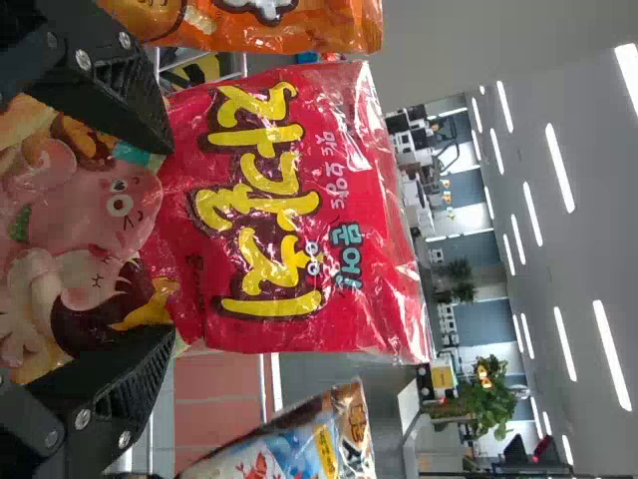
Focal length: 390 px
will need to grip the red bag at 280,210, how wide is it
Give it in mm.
112 mm
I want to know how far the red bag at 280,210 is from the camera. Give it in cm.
15.9 cm
